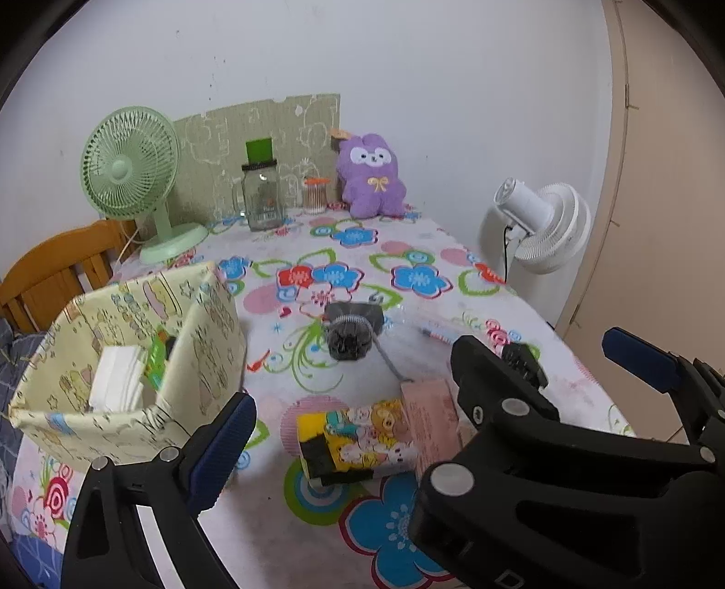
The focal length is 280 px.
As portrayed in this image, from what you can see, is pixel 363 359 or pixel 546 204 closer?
pixel 363 359

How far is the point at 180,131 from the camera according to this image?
48.2 cm

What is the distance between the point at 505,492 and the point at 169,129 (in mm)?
562

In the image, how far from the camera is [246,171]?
478 mm

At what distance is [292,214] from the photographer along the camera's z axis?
615 mm

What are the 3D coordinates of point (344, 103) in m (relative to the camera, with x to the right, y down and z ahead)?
(-0.043, -0.454, 0.558)

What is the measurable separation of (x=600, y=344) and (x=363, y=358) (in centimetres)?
123.8

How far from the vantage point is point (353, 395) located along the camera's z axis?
0.729 ft

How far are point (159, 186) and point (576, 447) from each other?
57.6 centimetres

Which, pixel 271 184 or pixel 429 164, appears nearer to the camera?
pixel 271 184

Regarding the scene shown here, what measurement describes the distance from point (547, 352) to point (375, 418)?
207 mm

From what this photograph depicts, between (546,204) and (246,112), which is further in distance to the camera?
(546,204)

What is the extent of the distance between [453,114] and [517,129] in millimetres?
240

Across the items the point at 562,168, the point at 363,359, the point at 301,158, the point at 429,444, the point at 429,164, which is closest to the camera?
the point at 429,444

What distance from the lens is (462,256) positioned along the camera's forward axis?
0.43 metres

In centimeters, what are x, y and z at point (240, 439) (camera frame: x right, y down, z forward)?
(-4.5, 5.2, 8.5)

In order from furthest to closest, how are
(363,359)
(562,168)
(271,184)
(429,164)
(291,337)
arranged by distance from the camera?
(562,168) → (429,164) → (271,184) → (291,337) → (363,359)

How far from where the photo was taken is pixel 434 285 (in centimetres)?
35.9

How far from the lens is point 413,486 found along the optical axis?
15.6cm

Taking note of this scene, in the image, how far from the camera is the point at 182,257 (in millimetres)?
468

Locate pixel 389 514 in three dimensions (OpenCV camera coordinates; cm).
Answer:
(1.7, 13.9, 13.9)

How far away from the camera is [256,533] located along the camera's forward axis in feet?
0.40

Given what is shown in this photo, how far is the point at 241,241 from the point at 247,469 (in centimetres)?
43.5
